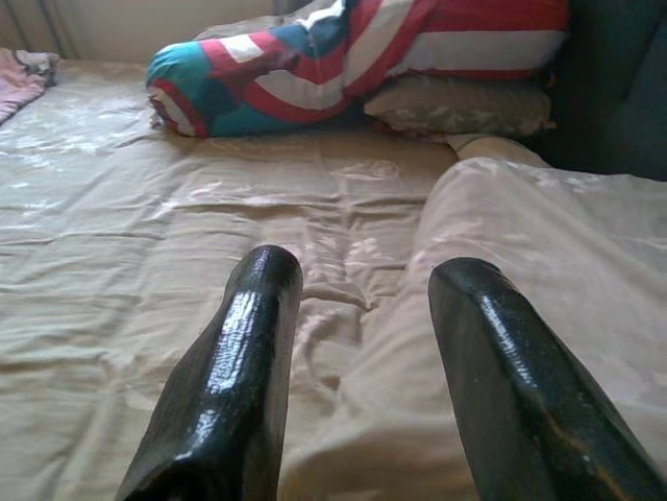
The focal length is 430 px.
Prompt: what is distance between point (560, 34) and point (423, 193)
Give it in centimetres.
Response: 43.6 centimetres

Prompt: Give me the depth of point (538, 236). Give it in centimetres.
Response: 49.9 centimetres

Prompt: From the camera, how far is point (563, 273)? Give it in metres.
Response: 0.435 metres

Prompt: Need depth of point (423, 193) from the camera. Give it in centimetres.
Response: 78.1 centimetres

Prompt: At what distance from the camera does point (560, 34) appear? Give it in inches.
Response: 32.8 inches

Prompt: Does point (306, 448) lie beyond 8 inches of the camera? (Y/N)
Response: Y

